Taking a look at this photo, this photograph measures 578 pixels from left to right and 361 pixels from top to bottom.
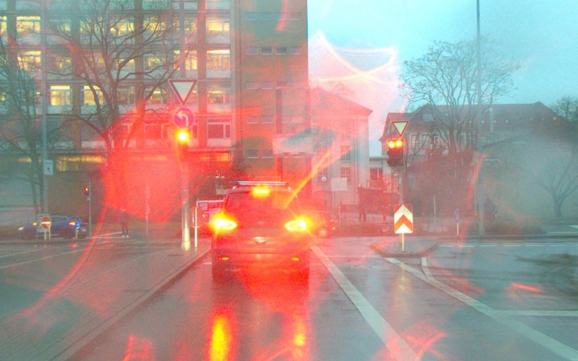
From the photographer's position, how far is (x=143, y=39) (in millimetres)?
22000

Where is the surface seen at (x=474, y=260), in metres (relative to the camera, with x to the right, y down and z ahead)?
(5.05, 2.07, 21.76)

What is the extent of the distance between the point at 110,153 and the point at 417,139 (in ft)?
27.7

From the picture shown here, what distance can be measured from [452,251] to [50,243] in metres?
22.7

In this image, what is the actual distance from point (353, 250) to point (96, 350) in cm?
1486

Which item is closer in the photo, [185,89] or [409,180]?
[185,89]

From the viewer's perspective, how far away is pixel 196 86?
881 inches

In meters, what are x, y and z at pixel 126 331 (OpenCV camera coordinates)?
(-1.87, 1.65, 9.18)

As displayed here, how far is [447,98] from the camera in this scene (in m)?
25.0

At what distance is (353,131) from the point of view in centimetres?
2547

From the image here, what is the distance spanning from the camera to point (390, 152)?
875 inches

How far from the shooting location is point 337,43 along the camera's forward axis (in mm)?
25260

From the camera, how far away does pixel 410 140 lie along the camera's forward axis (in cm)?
2530

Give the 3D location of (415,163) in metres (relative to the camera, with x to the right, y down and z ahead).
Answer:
(3.51, -0.46, 22.16)

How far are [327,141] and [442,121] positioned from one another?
127 inches

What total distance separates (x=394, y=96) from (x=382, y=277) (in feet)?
19.8

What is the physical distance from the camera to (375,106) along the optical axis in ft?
72.9

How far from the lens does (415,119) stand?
72.5ft

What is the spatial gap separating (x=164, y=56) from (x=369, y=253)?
25.2 feet

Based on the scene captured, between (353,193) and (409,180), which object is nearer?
(353,193)

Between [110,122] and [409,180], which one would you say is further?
[409,180]
